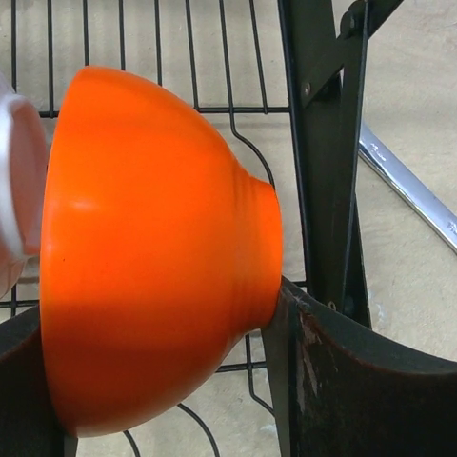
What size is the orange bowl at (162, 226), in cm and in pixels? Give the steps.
True size ≈ 8.3 cm
Opposite edges: (156, 414), (165, 90)
Size in pixels = sqrt((165 - 156)^2 + (414 - 90)^2) = 324 px
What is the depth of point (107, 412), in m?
0.093
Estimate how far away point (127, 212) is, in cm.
8.7
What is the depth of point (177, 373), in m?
0.096
